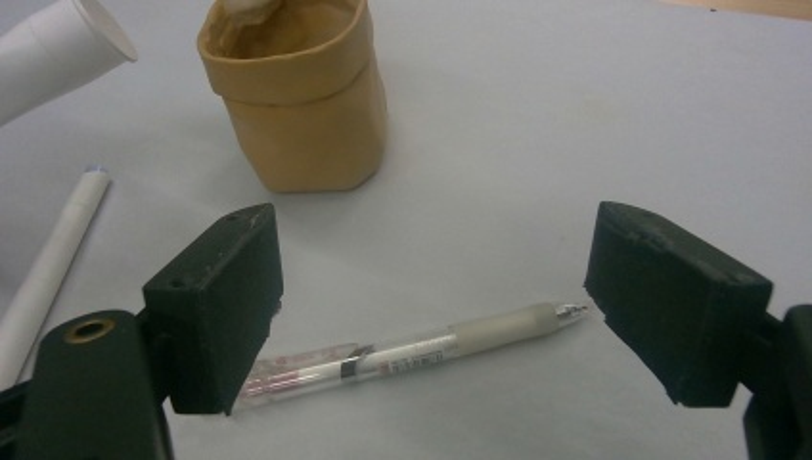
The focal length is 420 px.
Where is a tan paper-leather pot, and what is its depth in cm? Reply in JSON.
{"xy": [292, 68], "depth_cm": 14.7}
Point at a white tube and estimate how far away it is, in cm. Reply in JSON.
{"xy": [29, 307], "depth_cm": 17.1}
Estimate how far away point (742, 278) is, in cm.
6.4
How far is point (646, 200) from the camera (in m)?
0.192
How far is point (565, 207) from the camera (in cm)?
19.3
